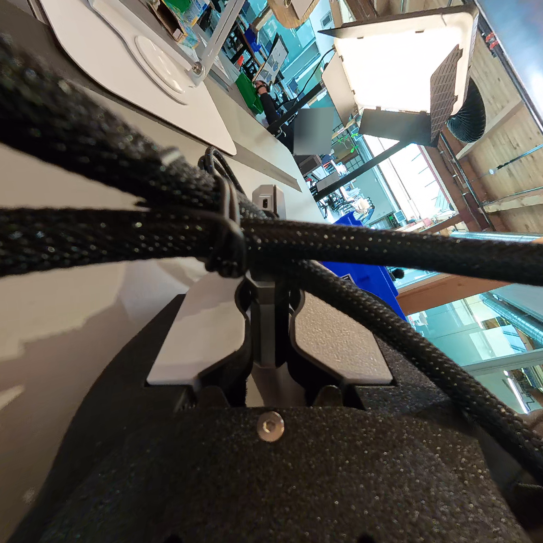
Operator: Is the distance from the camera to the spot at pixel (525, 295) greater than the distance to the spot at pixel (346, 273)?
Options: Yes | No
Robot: Yes
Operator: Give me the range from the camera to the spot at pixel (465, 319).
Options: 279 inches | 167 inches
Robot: 167 inches
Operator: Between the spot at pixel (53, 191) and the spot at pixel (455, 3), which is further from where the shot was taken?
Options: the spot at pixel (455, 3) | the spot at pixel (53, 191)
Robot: the spot at pixel (455, 3)
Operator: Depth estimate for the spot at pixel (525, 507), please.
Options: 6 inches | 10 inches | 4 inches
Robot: 10 inches
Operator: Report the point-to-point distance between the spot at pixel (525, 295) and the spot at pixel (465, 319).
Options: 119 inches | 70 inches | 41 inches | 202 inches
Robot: 41 inches
